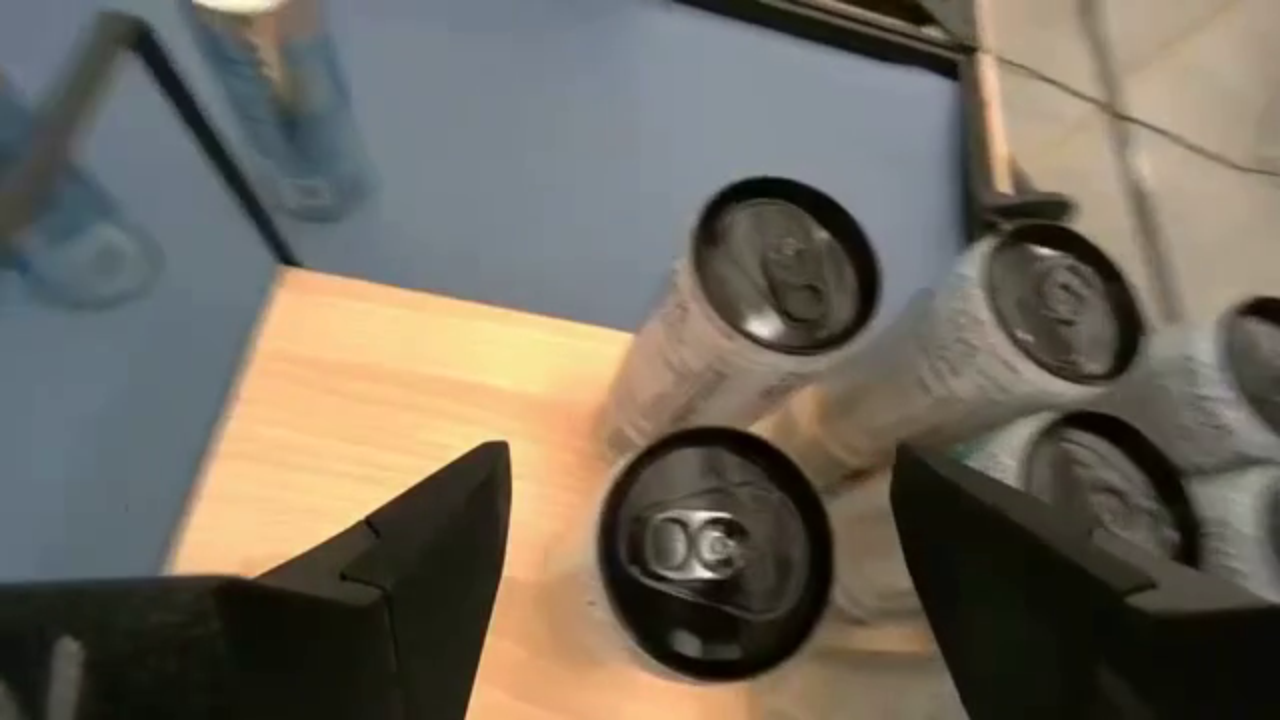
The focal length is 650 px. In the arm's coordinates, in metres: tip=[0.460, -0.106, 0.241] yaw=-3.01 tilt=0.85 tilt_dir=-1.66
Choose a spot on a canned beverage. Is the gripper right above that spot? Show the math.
Canned beverage: at (767, 307)
Spot straight below the gripper: (557, 601)
Gap right in the picture ≈ 0.030 m
Gap up in the picture ≈ 0.057 m
Picture right, in the arm's axes = (cos(yaw), sin(yaw)) = (cos(-3.01), sin(-3.01)) = (-0.991, -0.131)
Picture up, in the arm's axes = (-sin(yaw), cos(yaw)) = (0.131, -0.991)
Move = gap right × picture right + gap up × picture up = 0.030 × (-0.991, -0.131) + 0.057 × (0.131, -0.991) = (-0.022, -0.060) m
Goal = tip + move = (0.460, -0.106) + (-0.022, -0.060) = (0.438, -0.166) m
Length of the move = √((-0.022)² + (-0.060)²) = 0.064 m
Lined up (within 0.02 m)? 0.064 ≥ 0.02, so no
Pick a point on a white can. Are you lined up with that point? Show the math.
White can: at (1007, 347)
Spot straight below the gripper: (557, 601)
Gap right in the picture ≈ 0.104 m
Gap up in the picture ≈ 0.055 m
Picture right, in the arm's axes = (cos(yaw), sin(yaw)) = (cos(-3.01), sin(-3.01)) = (-0.991, -0.131)
Picture up, in the arm's axes = (-sin(yaw), cos(yaw)) = (0.131, -0.991)
Move = gap right × picture right + gap up × picture up = 0.104 × (-0.991, -0.131) + 0.055 × (0.131, -0.991) = (-0.096, -0.068) m
Goal = tip + move = (0.460, -0.106) + (-0.096, -0.068) = (0.364, -0.174) m
Length of the move = √((-0.096)² + (-0.068)²) = 0.118 m
Lined up (within 0.02 m)? 0.118 ≥ 0.02, so no
